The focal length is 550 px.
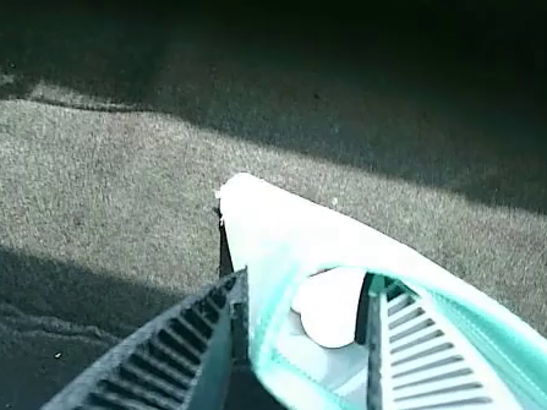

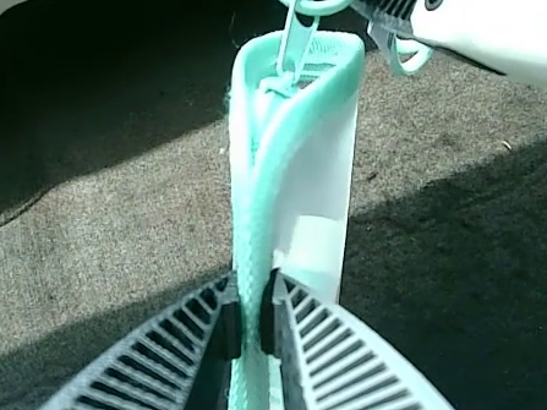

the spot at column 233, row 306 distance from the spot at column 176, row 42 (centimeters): 35.9
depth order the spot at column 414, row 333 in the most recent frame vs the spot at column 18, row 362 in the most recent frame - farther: spot at column 18, row 362 in the most recent frame
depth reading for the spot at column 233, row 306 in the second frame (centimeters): 12.9
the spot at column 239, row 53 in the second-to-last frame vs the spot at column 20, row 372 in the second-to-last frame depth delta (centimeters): 4.9
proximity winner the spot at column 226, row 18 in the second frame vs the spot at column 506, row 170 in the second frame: spot at column 506, row 170 in the second frame
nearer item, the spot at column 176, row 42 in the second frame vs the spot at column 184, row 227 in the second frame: spot at column 184, row 227 in the second frame
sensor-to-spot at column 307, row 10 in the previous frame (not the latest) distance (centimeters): 36.0
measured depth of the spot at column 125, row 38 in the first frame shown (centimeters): 35.6
